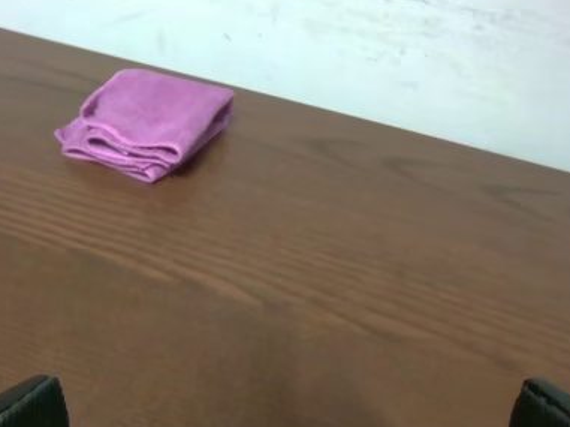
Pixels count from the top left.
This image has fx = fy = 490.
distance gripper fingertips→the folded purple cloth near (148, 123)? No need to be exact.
approximately 15 inches
